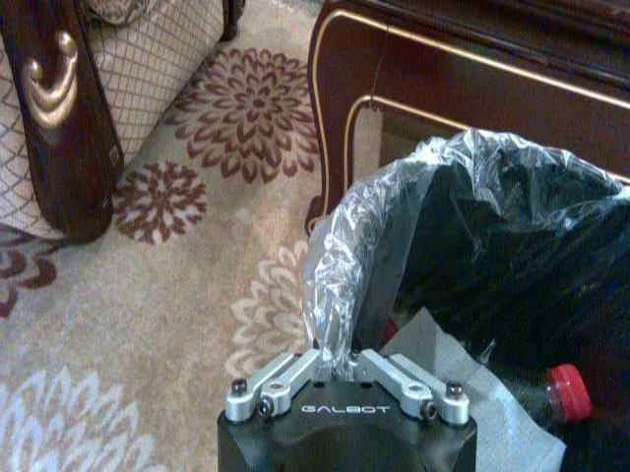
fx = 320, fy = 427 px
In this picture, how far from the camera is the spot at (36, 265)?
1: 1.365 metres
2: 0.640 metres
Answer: 2
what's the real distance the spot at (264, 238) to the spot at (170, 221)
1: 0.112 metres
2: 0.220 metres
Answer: 2
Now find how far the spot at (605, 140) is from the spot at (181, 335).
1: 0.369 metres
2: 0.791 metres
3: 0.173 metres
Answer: 2
